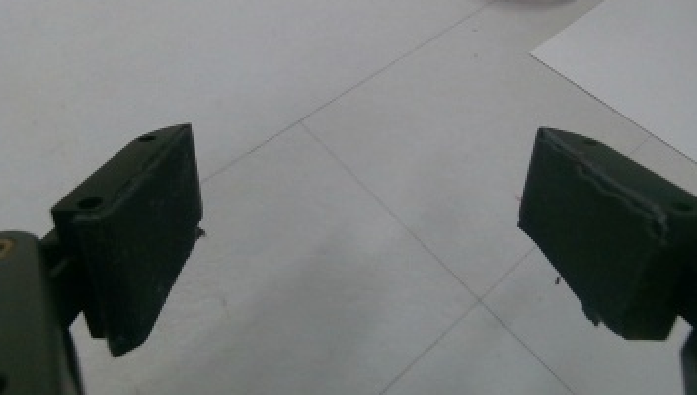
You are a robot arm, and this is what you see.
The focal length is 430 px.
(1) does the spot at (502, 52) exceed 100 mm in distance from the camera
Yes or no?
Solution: Yes
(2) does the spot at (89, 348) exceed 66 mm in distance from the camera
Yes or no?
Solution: Yes
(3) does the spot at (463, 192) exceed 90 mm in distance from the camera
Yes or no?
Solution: Yes
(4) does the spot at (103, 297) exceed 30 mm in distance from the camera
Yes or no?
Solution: Yes
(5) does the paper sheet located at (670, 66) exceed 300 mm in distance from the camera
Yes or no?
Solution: No
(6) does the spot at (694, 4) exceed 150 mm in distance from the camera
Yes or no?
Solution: Yes
